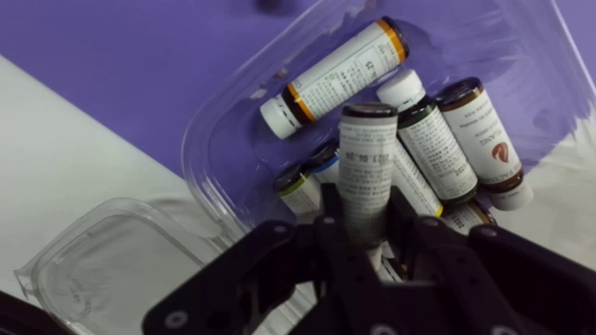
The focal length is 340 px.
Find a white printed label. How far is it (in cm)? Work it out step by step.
Pixel: (368, 157)
Opposite edges: (339, 180), (390, 181)
Size in pixels = √((390 − 339)² + (181 − 180)²) = 51 px
Real size ≈ 2.2 cm
Depth = focal length × real size / size in pixels = 340 × 2.2 / 51 = 14.7 cm
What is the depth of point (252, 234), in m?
0.12
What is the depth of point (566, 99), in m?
0.20
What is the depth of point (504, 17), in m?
0.18
